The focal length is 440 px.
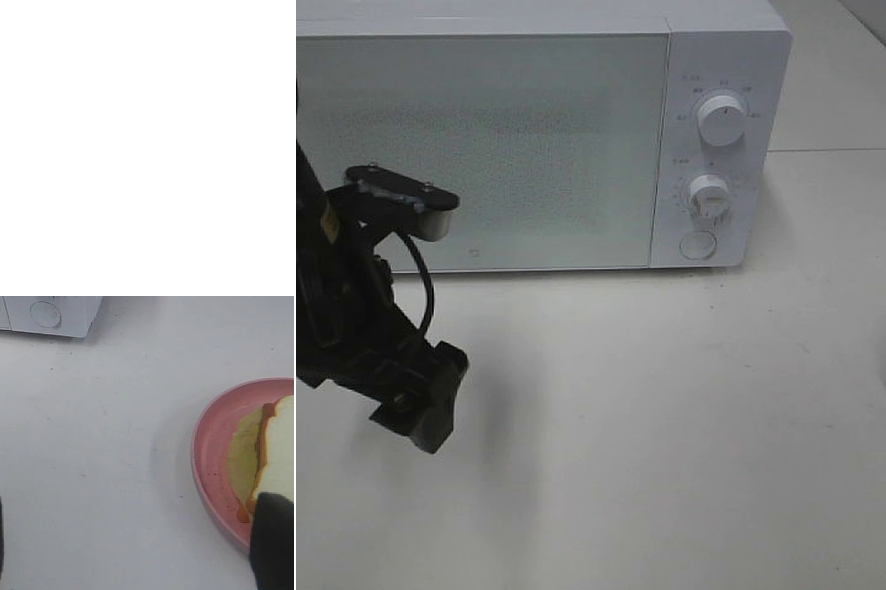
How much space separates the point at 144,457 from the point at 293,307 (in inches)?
12.65

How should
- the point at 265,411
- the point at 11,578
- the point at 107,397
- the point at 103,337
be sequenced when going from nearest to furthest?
1. the point at 11,578
2. the point at 265,411
3. the point at 107,397
4. the point at 103,337

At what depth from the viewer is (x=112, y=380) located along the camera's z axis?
0.498 metres

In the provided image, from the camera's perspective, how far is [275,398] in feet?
1.521

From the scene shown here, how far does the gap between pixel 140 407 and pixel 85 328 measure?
12.2cm

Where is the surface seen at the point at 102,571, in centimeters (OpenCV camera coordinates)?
(-3.5, 10.2, 36.3)

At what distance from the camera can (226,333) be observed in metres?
0.556

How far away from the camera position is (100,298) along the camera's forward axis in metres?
0.557

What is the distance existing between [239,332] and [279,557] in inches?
19.20

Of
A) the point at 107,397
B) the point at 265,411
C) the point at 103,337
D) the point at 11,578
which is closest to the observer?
the point at 11,578

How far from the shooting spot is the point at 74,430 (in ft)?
1.478

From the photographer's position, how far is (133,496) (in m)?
0.405

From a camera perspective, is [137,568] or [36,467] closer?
[137,568]

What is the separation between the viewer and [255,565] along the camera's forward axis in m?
0.122

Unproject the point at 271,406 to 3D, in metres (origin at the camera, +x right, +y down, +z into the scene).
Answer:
(0.113, -0.033, 0.412)

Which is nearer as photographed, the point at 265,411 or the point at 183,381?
the point at 265,411

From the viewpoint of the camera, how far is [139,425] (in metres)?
0.457

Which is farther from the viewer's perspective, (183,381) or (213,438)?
(183,381)

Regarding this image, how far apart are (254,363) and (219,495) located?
0.196 meters

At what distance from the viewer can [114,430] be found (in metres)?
0.452

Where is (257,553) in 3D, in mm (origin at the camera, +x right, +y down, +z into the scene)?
(29, 29, 121)

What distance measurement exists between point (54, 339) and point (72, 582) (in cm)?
30.6

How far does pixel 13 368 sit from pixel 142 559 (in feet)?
0.887
